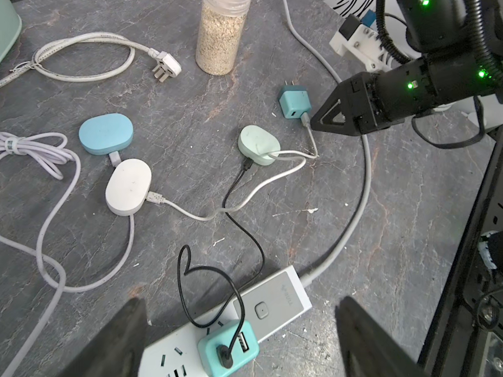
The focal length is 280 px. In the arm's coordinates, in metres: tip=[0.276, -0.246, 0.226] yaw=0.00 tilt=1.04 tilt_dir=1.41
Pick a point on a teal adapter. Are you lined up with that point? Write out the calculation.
Teal adapter: at (212, 349)
Spot straight below the gripper: (186, 319)
Error right in the image ≈ 0.018 m
Error up in the image ≈ -0.020 m
Image right, in the arm's axes = (cos(yaw), sin(yaw)) = (cos(0.00), sin(0.00)) = (1.000, 0.000)
Image up, in the arm's axes = (-sin(yaw), cos(yaw)) = (0.000, 1.000)
Move = error right × image right + error up × image up = 0.018 × (1.000, 0.000) + (-0.020) × (0.000, 1.000) = (0.018, -0.020) m
New position = tip + move = (0.276, -0.246) + (0.018, -0.020) = (0.294, -0.266) m
Length of the move = √(0.018² + (-0.020)²) = 0.027 m
Lined up (within 0.02 m)? 0.027 ≥ 0.02, so no
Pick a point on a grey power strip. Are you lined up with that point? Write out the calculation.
Grey power strip: at (278, 299)
Spot straight below the gripper: (186, 319)
Error right in the image ≈ 0.091 m
Error up in the image ≈ 0.017 m
Image right, in the arm's axes = (cos(yaw), sin(yaw)) = (cos(0.00), sin(0.00)) = (1.000, 0.000)
Image up, in the arm's axes = (-sin(yaw), cos(yaw)) = (0.000, 1.000)
Move = error right × image right + error up × image up = 0.091 × (1.000, 0.000) + 0.017 × (0.000, 1.000) = (0.091, 0.017) m
New position = tip + move = (0.276, -0.246) + (0.091, 0.017) = (0.367, -0.229) m
Length of the move = √(0.091² + 0.017²) = 0.093 m
Lined up (within 0.02 m)? 0.093 ≥ 0.02, so no
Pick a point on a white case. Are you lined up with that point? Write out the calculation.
White case: at (128, 193)
Spot straight below the gripper: (186, 319)
Error right in the image ≈ -0.071 m
Error up in the image ≈ 0.110 m
Image right, in the arm's axes = (cos(yaw), sin(yaw)) = (cos(0.00), sin(0.00)) = (1.000, 0.000)
Image up, in the arm's axes = (-sin(yaw), cos(yaw)) = (0.000, 1.000)
Move = error right × image right + error up × image up = -0.071 × (1.000, 0.000) + 0.110 × (0.000, 1.000) = (-0.071, 0.110) m
New position = tip + move = (0.276, -0.246) + (-0.071, 0.110) = (0.205, -0.136) m
Length of the move = √((-0.071)² + 0.110²) = 0.131 m
Lined up (within 0.02 m)? 0.131 ≥ 0.02, so no
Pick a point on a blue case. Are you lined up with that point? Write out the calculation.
Blue case: at (106, 134)
Spot straight below the gripper: (186, 319)
Error right in the image ≈ -0.109 m
Error up in the image ≈ 0.177 m
Image right, in the arm's axes = (cos(yaw), sin(yaw)) = (cos(0.00), sin(0.00)) = (1.000, 0.000)
Image up, in the arm's axes = (-sin(yaw), cos(yaw)) = (0.000, 1.000)
Move = error right × image right + error up × image up = -0.109 × (1.000, 0.000) + 0.177 × (0.000, 1.000) = (-0.109, 0.177) m
New position = tip + move = (0.276, -0.246) + (-0.109, 0.177) = (0.167, -0.069) m
Length of the move = √((-0.109)² + 0.177²) = 0.208 m
Lined up (within 0.02 m)? 0.208 ≥ 0.02, so no
